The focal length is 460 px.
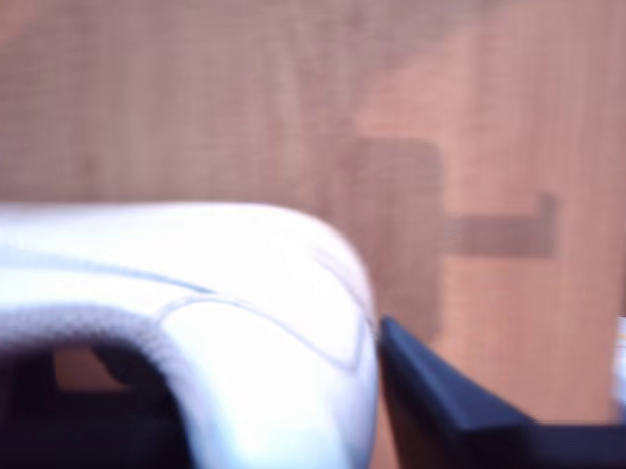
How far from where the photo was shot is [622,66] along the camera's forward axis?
0.474ft

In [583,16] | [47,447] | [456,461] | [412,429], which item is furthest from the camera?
[583,16]

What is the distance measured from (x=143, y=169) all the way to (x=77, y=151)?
0.023m

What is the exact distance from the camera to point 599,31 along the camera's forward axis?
0.472 ft

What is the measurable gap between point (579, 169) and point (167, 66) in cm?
14.0

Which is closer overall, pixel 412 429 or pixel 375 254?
pixel 412 429

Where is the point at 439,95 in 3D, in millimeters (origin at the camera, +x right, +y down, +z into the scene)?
(41, -46, 150)

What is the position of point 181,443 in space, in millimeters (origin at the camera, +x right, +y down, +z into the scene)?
(-18, 29, 65)

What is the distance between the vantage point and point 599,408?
6.27 inches

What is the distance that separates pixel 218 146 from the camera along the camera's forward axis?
15.7 centimetres

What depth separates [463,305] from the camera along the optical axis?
0.158 meters

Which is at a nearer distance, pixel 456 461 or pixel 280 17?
pixel 456 461

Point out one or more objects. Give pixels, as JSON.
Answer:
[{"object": "white shoe", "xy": [245, 294]}]

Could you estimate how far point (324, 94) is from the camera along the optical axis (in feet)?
0.502

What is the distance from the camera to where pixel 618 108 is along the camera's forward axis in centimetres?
14.6

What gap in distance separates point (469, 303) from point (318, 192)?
0.213 ft

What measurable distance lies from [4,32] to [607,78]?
200mm

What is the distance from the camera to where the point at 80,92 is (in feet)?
0.518
